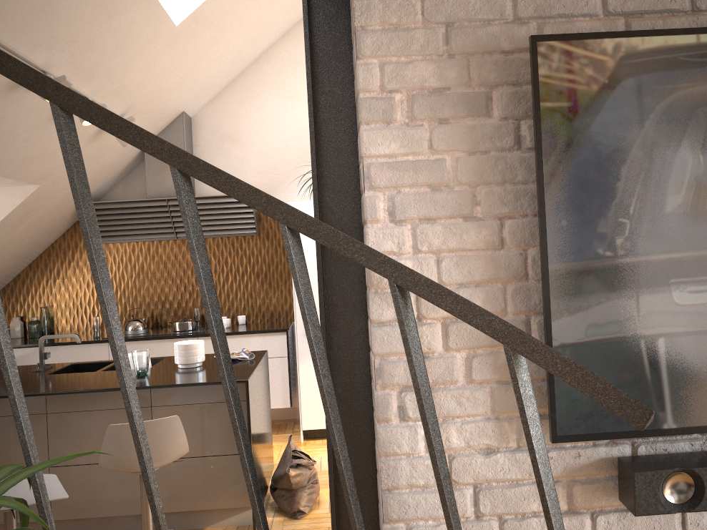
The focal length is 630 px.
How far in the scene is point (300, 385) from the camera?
5.32 meters

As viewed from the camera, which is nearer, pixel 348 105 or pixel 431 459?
pixel 431 459

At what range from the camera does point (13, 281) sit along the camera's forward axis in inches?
236

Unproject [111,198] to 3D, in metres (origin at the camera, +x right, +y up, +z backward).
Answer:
(-2.30, 0.63, -6.01)

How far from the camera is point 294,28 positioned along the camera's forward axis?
602 cm

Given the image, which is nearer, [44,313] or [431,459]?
[431,459]

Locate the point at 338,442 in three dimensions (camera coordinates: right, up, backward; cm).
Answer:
(-3, -36, -130)

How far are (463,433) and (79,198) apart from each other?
928 mm

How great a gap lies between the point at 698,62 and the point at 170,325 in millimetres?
5450

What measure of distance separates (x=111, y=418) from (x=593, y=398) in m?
3.25

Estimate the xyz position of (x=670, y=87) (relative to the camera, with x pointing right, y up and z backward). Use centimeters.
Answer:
(65, 36, -129)

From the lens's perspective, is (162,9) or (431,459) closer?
(431,459)

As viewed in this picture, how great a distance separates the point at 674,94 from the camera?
1.29m

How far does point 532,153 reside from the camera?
1372mm

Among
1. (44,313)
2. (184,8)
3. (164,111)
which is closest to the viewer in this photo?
(184,8)

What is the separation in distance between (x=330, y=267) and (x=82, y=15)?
269 centimetres

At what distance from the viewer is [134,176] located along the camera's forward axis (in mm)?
6009

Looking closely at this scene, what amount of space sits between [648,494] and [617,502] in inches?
4.0

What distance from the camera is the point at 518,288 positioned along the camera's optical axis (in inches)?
54.3

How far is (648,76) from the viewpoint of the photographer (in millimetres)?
1283

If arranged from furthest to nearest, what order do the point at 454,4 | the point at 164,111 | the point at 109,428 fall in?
the point at 164,111 > the point at 109,428 > the point at 454,4

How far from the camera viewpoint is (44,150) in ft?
14.2

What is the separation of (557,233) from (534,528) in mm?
639
